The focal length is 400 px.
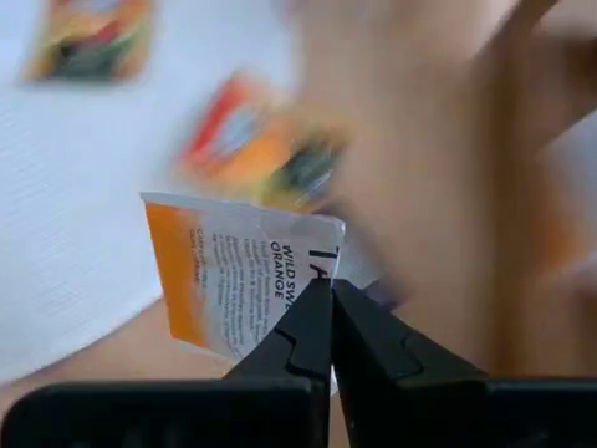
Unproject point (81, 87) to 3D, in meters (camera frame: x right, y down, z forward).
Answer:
(-0.127, -0.079, 0.233)

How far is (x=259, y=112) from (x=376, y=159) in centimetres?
7.3

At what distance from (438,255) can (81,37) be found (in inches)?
9.75

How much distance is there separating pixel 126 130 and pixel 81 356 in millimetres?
121

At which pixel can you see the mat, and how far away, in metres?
(16, 213), 0.203 metres

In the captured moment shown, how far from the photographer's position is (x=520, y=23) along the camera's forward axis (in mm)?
280

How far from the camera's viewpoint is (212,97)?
0.779 feet

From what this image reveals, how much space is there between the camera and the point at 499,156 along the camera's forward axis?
0.239 metres

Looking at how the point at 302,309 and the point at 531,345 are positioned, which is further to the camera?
the point at 531,345

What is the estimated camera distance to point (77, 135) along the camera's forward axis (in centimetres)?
22.2

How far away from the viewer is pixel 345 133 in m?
0.237

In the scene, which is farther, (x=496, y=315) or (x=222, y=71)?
(x=222, y=71)

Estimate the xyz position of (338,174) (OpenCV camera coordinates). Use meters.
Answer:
(0.023, -0.027, 0.226)

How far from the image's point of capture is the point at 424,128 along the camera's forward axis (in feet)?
0.796

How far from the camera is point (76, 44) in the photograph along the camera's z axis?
9.60 inches

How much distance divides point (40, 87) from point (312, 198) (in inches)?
6.73

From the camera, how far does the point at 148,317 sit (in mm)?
191

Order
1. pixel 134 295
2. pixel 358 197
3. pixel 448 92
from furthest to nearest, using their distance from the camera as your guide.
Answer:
pixel 448 92 → pixel 358 197 → pixel 134 295
